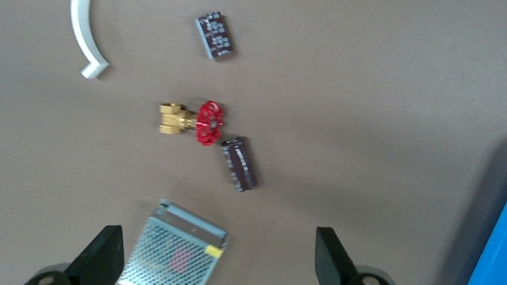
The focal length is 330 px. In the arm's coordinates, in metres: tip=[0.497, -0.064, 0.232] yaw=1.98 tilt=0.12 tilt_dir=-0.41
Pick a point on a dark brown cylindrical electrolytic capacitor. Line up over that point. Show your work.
Dark brown cylindrical electrolytic capacitor: at (234, 147)
Spot straight below the gripper: (248, 137)
Offset right in the image ≈ -0.016 m
Offset up in the image ≈ -0.006 m
Image right, in the arm's axes = (cos(yaw), sin(yaw)) = (cos(1.98), sin(1.98)) = (-0.398, 0.917)
Image up, in the arm's axes = (-sin(yaw), cos(yaw)) = (-0.917, -0.398)
Move = offset right × image right + offset up × image up = -0.016 × (-0.398, 0.917) + (-0.006) × (-0.917, -0.398) = (0.012, -0.012) m
New position = tip + move = (0.497, -0.064) + (0.012, -0.012) = (0.509, -0.076) m
Distance to move = √(0.012² + (-0.012)²) = 0.017 m
Already lined up (within 0.02 m)? 0.017 < 0.02, so yes
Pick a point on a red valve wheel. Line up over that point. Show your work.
Red valve wheel: at (209, 121)
Spot straight below the gripper: (248, 137)
Offset right in the image ≈ -0.040 m
Offset up in the image ≈ 0.027 m
Image right, in the arm's axes = (cos(yaw), sin(yaw)) = (cos(1.98), sin(1.98)) = (-0.398, 0.917)
Image up, in the arm's axes = (-sin(yaw), cos(yaw)) = (-0.917, -0.398)
Move = offset right × image right + offset up × image up = -0.040 × (-0.398, 0.917) + 0.027 × (-0.917, -0.398) = (-0.009, -0.047) m
New position = tip + move = (0.497, -0.064) + (-0.009, -0.047) = (0.488, -0.111) m
Distance to move = √((-0.009)² + (-0.047)²) = 0.048 m
Already lined up (within 0.02 m)? 0.048 ≥ 0.02, so no
